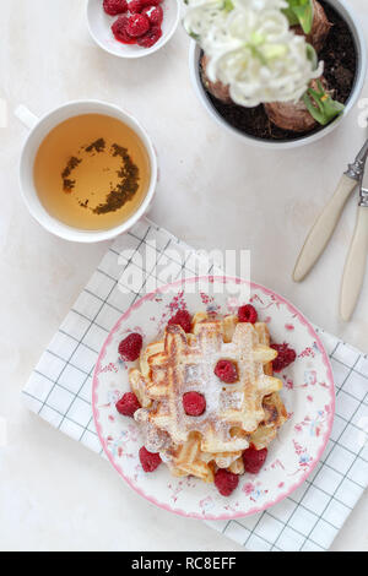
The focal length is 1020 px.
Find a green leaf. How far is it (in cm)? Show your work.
Position in the image: (322, 104)
Edge pixels: (308, 88), (334, 117)
Size in the image = sqrt((334 - 308)**2 + (117 - 88)**2) = 39 px
Physical size ~ 2.7 cm
Depth = focal length * physical size / size in the image = 1020 * 2.7 / 39 = 70.6 cm
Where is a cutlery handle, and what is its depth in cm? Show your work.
Position in the image: (323, 228)
Edge pixels: (295, 281), (350, 178)
Size in the image = sqrt((350 - 295)**2 + (281 - 178)**2) = 117 px
Physical size ~ 9.7 cm
Depth = focal length * physical size / size in the image = 1020 * 9.7 / 117 = 84.6 cm
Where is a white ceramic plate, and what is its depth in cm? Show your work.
Position in the image: (296, 397)
Edge pixels: (97, 368), (328, 432)
Size in the image = sqrt((328 - 97)**2 + (432 - 368)**2) = 240 px
Physical size ~ 19.7 cm
Depth = focal length * physical size / size in the image = 1020 * 19.7 / 240 = 83.7 cm
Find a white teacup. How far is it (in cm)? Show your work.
Position in the image: (34, 145)
Edge pixels: (57, 108), (101, 240)
Size in the image = sqrt((101 - 57)**2 + (240 - 108)**2) = 139 px
Physical size ~ 10.9 cm
Depth = focal length * physical size / size in the image = 1020 * 10.9 / 139 = 80.0 cm
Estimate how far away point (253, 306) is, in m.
0.833
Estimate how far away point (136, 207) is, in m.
0.828
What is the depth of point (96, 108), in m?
0.800
